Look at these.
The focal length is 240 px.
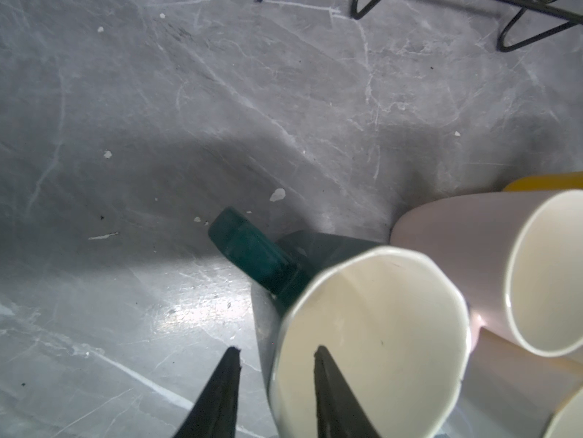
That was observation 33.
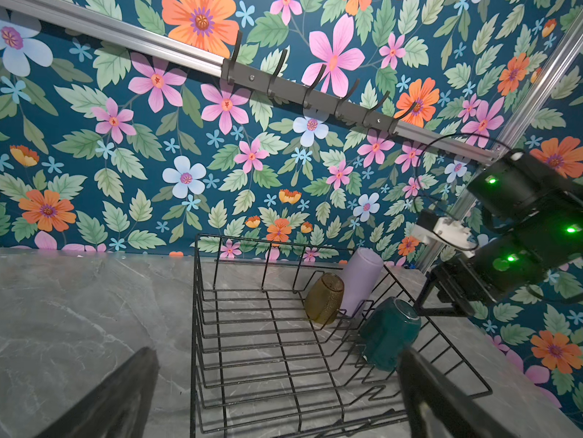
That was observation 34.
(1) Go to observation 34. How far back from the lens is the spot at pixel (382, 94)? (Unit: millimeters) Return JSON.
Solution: {"value_mm": 569}
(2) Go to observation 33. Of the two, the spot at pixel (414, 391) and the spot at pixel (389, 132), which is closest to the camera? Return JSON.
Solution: {"value": "spot at pixel (414, 391)"}
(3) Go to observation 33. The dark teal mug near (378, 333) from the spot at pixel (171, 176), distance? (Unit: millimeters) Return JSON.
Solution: {"value_mm": 164}
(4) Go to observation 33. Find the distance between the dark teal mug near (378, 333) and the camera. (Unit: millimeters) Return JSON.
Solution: {"value_mm": 142}
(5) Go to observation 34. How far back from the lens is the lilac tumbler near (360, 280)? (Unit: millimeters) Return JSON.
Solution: {"value_mm": 521}
